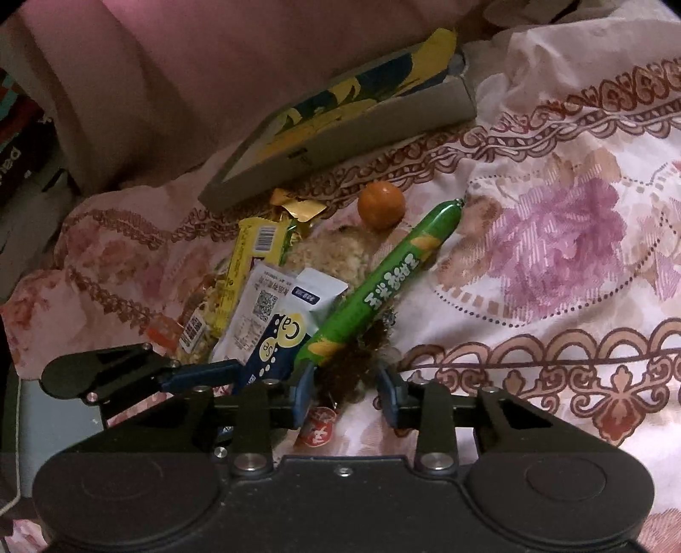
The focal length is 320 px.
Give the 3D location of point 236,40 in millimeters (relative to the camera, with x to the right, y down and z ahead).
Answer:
(-216, -508, 460)

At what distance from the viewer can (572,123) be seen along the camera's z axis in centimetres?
16.3

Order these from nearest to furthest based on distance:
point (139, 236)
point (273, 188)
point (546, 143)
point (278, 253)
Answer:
point (546, 143)
point (278, 253)
point (273, 188)
point (139, 236)

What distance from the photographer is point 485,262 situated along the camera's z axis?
6.71 inches

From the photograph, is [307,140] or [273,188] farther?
[273,188]

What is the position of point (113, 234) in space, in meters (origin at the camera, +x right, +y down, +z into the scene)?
(-0.464, -0.119, 0.508)

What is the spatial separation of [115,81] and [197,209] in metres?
0.55

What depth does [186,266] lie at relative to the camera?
1.395ft

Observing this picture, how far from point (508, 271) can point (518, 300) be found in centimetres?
2.1

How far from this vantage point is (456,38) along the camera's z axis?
28.1 cm

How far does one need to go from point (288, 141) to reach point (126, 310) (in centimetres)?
42.3

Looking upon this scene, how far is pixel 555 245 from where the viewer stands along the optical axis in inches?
5.83

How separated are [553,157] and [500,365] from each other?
0.15 m

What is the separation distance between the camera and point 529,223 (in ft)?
0.53

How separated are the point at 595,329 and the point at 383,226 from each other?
0.15m

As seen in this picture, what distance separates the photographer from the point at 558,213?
15.5 cm

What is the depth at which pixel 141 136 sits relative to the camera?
0.70 meters

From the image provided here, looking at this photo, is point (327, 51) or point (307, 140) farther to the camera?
point (327, 51)

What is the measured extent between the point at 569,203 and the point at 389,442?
0.563 feet

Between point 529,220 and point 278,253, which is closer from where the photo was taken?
point 529,220

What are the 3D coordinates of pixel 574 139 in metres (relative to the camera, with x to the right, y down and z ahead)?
(0.161, -0.108, 0.159)

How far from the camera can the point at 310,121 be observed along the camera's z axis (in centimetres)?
41.9

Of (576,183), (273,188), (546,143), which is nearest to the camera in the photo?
(576,183)
